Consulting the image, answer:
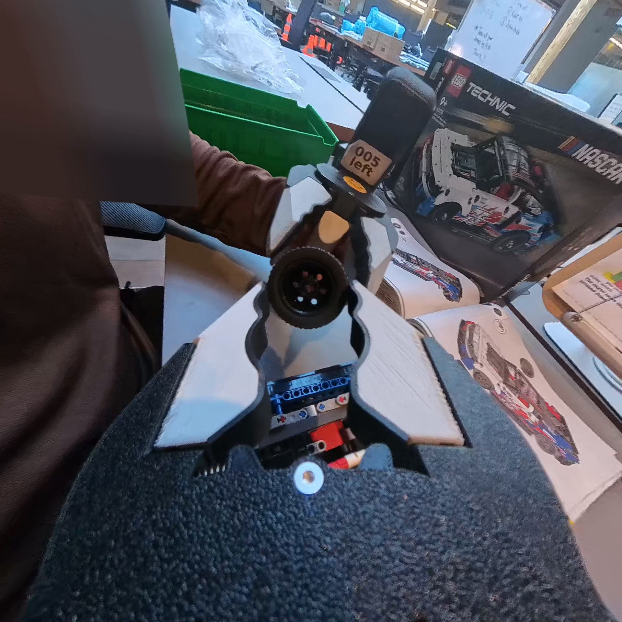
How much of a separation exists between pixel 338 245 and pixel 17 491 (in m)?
0.267

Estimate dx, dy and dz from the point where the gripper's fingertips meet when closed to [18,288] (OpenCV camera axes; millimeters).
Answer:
(-175, 1, 4)

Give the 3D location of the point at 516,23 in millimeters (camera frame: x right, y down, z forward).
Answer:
(1793, -2512, 2280)

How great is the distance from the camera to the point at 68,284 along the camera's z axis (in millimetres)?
194

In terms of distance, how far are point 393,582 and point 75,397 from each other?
0.772ft

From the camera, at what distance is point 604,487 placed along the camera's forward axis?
0.302 meters

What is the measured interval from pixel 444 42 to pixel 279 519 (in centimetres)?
553.1

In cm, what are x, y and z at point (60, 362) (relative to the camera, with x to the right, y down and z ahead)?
(-17.4, 3.6, 18.2)

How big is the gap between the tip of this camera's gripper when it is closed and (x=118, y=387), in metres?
0.198

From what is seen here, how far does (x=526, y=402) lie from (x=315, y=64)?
173.5cm

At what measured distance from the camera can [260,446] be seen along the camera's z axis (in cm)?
18.3

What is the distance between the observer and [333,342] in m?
0.328

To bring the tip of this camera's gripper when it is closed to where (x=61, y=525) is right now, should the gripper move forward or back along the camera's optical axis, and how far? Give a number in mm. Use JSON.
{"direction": "back", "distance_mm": 104}

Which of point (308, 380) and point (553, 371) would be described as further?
point (553, 371)

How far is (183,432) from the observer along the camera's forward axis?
6.4cm

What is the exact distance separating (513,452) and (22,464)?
238 millimetres

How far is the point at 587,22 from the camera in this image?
4.294m

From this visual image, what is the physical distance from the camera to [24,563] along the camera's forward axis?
6.30 inches

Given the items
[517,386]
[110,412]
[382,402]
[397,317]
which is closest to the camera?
[382,402]

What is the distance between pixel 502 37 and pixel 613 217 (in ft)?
10.914

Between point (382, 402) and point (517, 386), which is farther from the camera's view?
point (517, 386)

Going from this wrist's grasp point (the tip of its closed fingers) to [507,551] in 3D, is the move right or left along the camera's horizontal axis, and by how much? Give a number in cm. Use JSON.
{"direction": "right", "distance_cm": 3.3}

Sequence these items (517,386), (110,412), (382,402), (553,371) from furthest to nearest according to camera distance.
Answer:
(553,371), (517,386), (110,412), (382,402)

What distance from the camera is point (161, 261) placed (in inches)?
47.61

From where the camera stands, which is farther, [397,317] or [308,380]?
[308,380]

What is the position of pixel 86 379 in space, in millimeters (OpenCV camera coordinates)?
(-170, 52, 199)

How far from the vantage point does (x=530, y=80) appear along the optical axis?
183.53 inches
